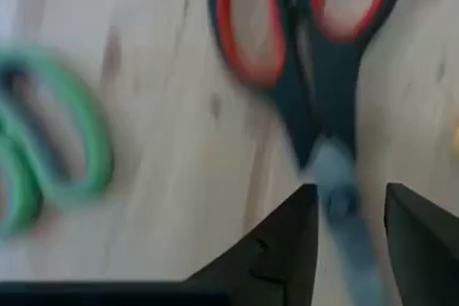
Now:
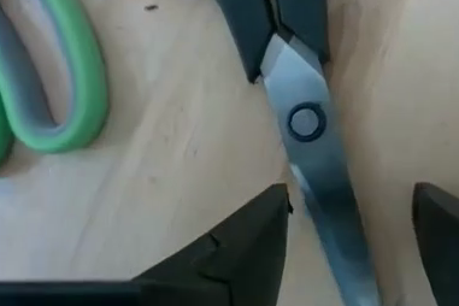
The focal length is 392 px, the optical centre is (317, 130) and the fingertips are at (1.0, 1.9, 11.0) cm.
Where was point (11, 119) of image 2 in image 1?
[41, 181]
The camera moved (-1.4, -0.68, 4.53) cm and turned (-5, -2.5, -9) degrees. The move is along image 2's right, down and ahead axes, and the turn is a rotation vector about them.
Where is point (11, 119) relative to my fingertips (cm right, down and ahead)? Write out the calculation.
Match in image 1: (41, 181)
Lens distortion: small
Corrected for the turn = (41, 181) rotated by (5, 2.5, 9) degrees = (65, 105)
Parallax in x = 65 − 11 = 54 px
Pixels from centre = 65 − 317 = -252 px
Depth = (focal length × move right − pixels from centre × move ahead) / parallax = (392 × (-1.4) − (-252) × 4.53) / 54 = (-548.8 − (-1141.56)) / 54 = 592.76 / 54 = 11.0 cm
Right of the camera ≈ -8.8 cm
Down from the camera ≈ -0.3 cm
From the fingertips = (right, down, depth) − fingertips = (-8.8, -0.3, 11.0) − (1.0, 1.9, 11.0) = (-9.8, -2.2, 0.0) cm
Between the fingers? no
